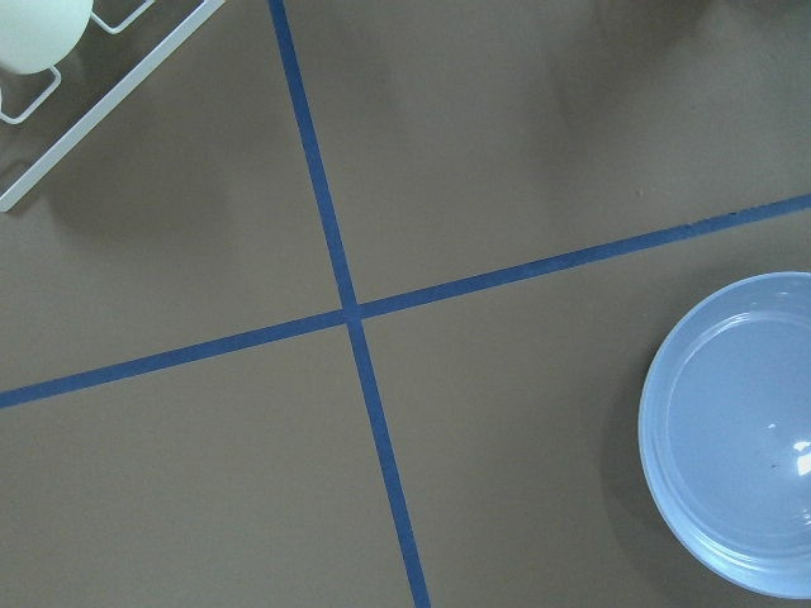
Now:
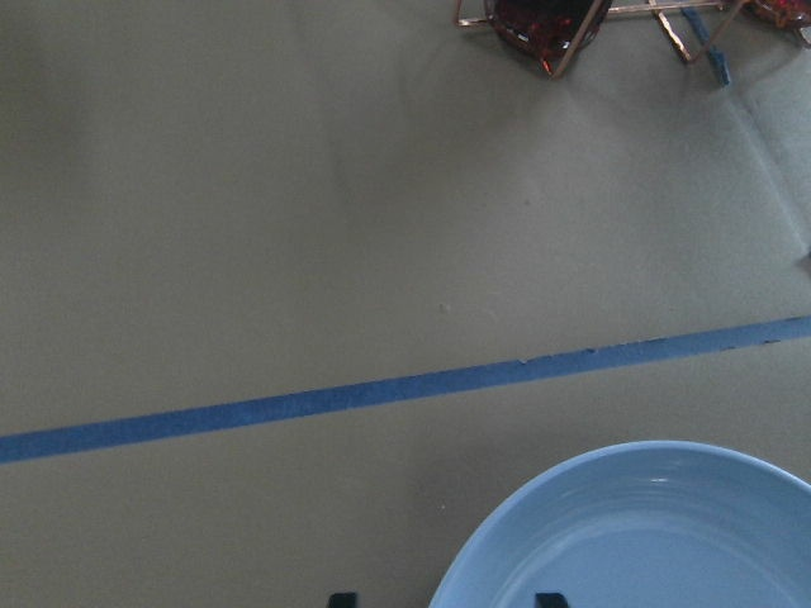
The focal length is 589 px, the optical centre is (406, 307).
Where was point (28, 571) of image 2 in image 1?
[433, 361]
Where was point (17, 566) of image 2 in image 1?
[427, 359]
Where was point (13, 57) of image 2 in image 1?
[324, 32]
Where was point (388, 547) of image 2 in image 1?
[616, 338]
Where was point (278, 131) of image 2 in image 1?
[515, 69]
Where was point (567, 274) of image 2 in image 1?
[721, 159]
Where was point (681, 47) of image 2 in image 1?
out of view
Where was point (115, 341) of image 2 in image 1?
[446, 234]
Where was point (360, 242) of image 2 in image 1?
[581, 151]
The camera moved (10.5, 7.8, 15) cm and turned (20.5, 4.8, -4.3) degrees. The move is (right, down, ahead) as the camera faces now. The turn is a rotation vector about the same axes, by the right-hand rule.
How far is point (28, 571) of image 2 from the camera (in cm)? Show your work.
Match in image 1: (433, 361)
Lens distortion: small
Corrected for the turn = (433, 361) rotated by (-20.5, -4.8, 4.3) degrees = (370, 591)
Shift in x = 370 − 28 = 342 px
Pixels from centre = 370 − 406 = -36 px
Depth = (focal length × move right − pixels from centre × move ahead) ÷ shift = (589 × 10.5 − (-36) × 15) ÷ 342 = (6184.5 − (-540)) ÷ 342 = 6724.5 ÷ 342 = 19.7 cm
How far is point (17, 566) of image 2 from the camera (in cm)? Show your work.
Match in image 1: (427, 359)
Lens distortion: small
Corrected for the turn = (427, 359) rotated by (-20.5, -4.8, 4.3) degrees = (364, 588)
Shift in x = 364 − 17 = 347 px
Pixels from centre = 364 − 406 = -42 px
Depth = (focal length × move right − pixels from centre × move ahead) ÷ shift = (589 × 10.5 − (-42) × 15) ÷ 347 = (6184.5 − (-630)) ÷ 347 = 6814.5 ÷ 347 = 19.6 cm
